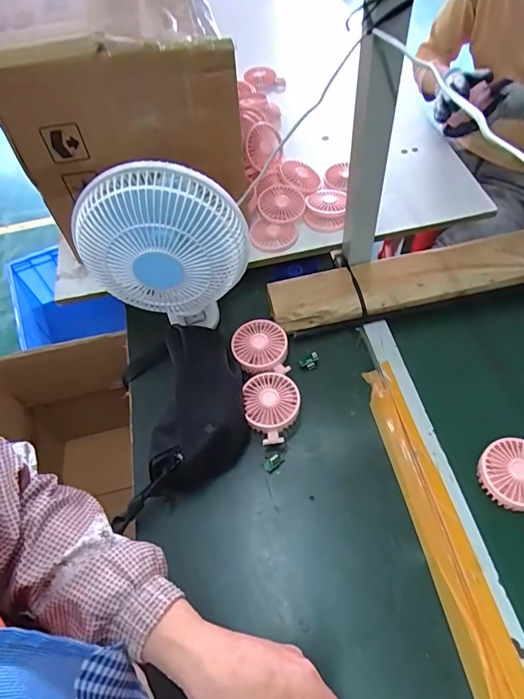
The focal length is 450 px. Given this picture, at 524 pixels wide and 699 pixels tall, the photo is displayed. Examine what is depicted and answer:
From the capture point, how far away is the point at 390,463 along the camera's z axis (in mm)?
642

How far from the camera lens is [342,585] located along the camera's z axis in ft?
1.863

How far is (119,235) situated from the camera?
517mm

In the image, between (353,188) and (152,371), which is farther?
(152,371)

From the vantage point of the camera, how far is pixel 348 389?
71.0 cm

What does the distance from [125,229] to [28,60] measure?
252 mm

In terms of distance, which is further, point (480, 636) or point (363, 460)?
point (363, 460)

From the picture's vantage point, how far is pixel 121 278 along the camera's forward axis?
591mm

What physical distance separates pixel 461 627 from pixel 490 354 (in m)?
0.436

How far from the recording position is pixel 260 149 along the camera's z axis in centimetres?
91.7

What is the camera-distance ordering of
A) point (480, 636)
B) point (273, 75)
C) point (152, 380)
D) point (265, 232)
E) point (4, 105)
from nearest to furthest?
point (480, 636) → point (4, 105) → point (152, 380) → point (265, 232) → point (273, 75)

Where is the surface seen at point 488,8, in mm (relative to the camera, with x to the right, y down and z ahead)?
(516, -778, 1025)

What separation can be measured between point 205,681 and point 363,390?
0.493 m

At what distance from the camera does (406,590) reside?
0.554m

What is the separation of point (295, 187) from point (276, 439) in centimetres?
52.0

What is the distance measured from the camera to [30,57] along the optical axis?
54.9cm

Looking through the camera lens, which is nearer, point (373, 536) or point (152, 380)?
point (373, 536)

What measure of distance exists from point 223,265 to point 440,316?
42.5cm

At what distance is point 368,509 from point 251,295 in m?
0.454

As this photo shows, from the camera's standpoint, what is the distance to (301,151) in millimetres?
1031

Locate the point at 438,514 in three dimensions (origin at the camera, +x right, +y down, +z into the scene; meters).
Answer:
(0.236, 0.220, 0.600)

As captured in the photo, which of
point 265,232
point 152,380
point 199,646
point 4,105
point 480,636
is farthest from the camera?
point 265,232

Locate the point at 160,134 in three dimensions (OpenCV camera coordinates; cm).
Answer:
(-16.6, -35.1, 73.4)
